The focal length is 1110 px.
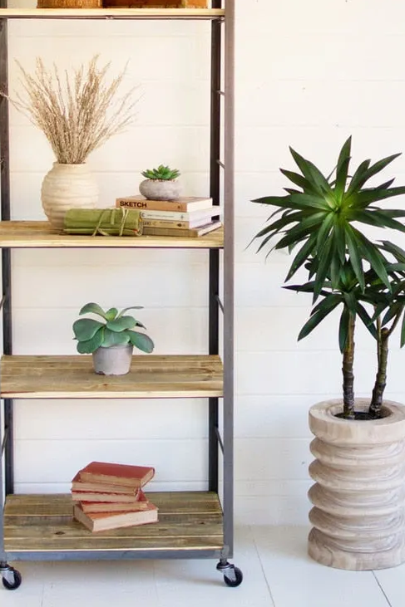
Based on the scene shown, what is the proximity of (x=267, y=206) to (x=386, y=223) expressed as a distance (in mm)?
586

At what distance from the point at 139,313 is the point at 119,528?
29.2 inches

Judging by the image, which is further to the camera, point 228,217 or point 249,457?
point 249,457

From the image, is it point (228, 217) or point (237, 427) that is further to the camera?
point (237, 427)

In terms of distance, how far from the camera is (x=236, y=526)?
3899 mm

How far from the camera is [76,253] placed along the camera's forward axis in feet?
12.3

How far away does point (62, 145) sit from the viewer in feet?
10.9

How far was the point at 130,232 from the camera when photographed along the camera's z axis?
325 centimetres

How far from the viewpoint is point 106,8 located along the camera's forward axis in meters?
3.16

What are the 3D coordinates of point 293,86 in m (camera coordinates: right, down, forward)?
(0.30, -0.72, 3.68)

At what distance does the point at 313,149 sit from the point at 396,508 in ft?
3.94

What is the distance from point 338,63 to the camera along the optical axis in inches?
145

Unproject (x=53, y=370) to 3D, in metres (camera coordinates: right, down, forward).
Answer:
(-0.47, 0.21, 3.49)

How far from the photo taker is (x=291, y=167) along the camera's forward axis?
147 inches

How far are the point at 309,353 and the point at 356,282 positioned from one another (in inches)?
19.8

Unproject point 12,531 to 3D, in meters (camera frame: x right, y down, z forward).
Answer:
(-0.59, 0.71, 3.48)

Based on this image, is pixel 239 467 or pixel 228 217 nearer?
pixel 228 217

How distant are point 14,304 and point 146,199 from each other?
70 centimetres

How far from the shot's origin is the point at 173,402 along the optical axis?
3851 millimetres

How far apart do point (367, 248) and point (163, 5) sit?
0.92 metres

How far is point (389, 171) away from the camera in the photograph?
3.75 metres
